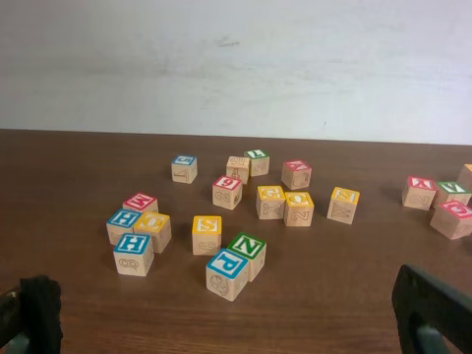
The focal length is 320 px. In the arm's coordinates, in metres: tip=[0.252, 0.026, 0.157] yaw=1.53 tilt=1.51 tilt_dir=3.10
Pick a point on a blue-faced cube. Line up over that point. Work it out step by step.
Blue-faced cube: pixel (228, 265)
Spot straight below the gripper: below the image
Offset right in the image ≈ 0.012 m
Offset up in the image ≈ 0.147 m
Image right, in the arm's axes = (cos(yaw), sin(yaw)) = (cos(1.53), sin(1.53)) = (0.041, 0.999)
Image up, in the arm's axes = (-sin(yaw), cos(yaw)) = (-0.999, 0.041)
Move = offset right × image right + offset up × image up = 0.012 × (0.041, 0.999) + 0.147 × (-0.999, 0.041) = (-0.146, 0.018) m
New position = tip + move = (0.252, 0.026) + (-0.146, 0.018) = (0.106, 0.044) m
Length of the move = √((-0.146)² + 0.018²) = 0.147 m
Lined up before moving (within 0.02 m)? 0.147 ≥ 0.02, so no
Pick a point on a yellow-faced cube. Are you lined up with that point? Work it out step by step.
Yellow-faced cube: pixel (269, 200)
Spot straight below the gripper: below the image
Offset right in the image ≈ 0.064 m
Offset up in the image ≈ 0.254 m
Image right, in the arm's axes = (cos(yaw), sin(yaw)) = (cos(1.53), sin(1.53)) = (0.041, 0.999)
Image up, in the arm's axes = (-sin(yaw), cos(yaw)) = (-0.999, 0.041)
Move = offset right × image right + offset up × image up = 0.064 × (0.041, 0.999) + 0.254 × (-0.999, 0.041) = (-0.251, 0.074) m
New position = tip + move = (0.252, 0.026) + (-0.251, 0.074) = (0.001, 0.100) m
Length of the move = √((-0.251)² + 0.074²) = 0.262 m
Lined up (within 0.02 m)? 0.262 ≥ 0.02, so no
